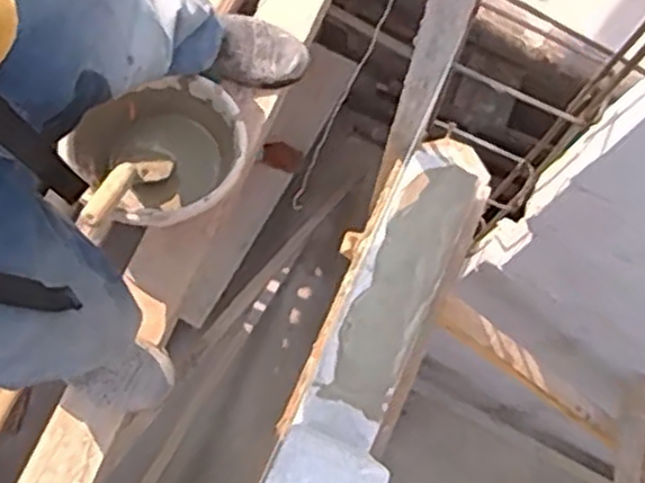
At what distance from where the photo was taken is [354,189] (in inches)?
113.57

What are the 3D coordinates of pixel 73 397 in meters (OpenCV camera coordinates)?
(-0.367, 0.231, 1.203)

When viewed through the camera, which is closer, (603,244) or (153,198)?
(603,244)

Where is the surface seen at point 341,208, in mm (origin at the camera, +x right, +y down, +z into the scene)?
(69, -118, 2901)

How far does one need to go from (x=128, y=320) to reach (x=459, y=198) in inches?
15.09

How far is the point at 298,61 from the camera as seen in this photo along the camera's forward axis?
1266 millimetres

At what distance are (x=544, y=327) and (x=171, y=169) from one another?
2.128ft

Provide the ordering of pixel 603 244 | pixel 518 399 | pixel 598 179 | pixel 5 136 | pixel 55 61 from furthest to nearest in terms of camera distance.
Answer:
pixel 518 399 → pixel 603 244 → pixel 598 179 → pixel 55 61 → pixel 5 136

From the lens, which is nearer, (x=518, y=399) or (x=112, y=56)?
(x=112, y=56)

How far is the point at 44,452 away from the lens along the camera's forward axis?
1198 mm

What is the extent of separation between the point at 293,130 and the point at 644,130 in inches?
86.47

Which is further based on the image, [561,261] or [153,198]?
[153,198]

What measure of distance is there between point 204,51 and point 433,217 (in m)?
0.505

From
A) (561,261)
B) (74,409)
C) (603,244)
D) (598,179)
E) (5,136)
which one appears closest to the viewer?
(5,136)

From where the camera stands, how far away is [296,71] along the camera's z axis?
1.270m

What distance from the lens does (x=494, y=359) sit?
119.0 cm

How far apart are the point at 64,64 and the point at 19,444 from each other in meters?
2.076

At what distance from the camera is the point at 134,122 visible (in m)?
1.245

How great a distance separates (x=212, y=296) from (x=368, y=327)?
6.507ft

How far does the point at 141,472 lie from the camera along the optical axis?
8.475 feet

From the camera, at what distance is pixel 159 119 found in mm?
1266

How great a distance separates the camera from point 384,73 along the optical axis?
2.828m

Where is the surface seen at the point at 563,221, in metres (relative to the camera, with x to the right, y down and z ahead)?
(0.266, -0.022, 0.881)
